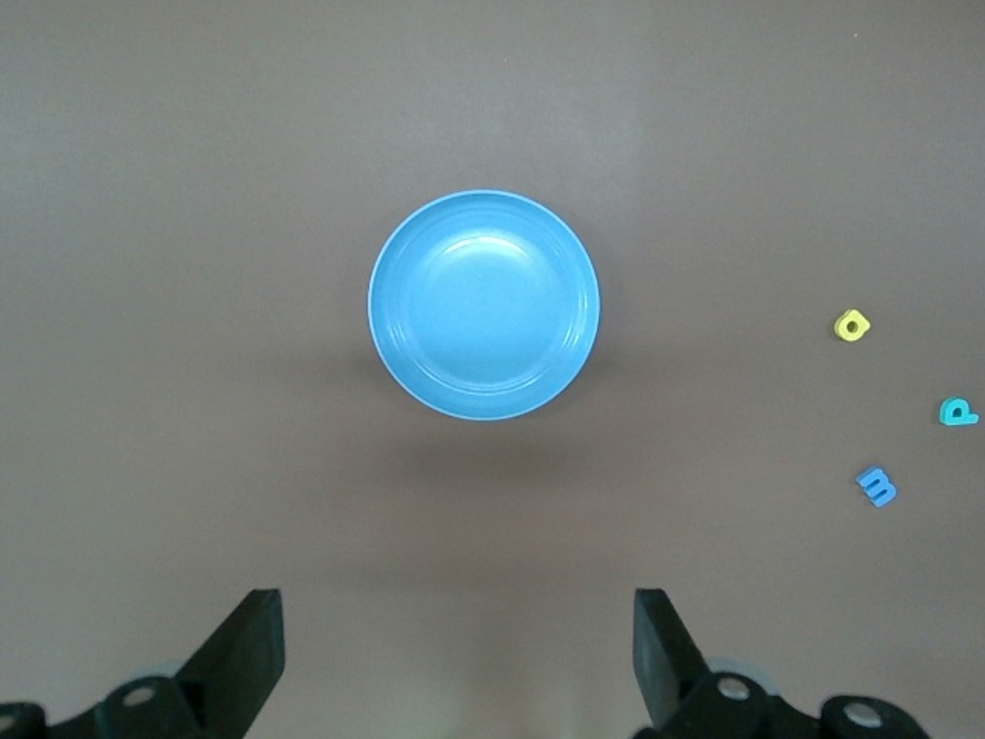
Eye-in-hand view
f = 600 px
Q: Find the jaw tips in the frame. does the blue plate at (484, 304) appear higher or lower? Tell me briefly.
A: In the frame, the blue plate at (484, 304) appears higher than the jaw tips.
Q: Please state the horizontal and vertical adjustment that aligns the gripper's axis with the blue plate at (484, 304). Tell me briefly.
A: The gripper should go 2 mm left and 94 mm up.
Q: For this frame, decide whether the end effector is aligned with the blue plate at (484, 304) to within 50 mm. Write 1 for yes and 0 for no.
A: 0
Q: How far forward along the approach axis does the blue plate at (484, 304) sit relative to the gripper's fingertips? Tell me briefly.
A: Around 372 mm forward.
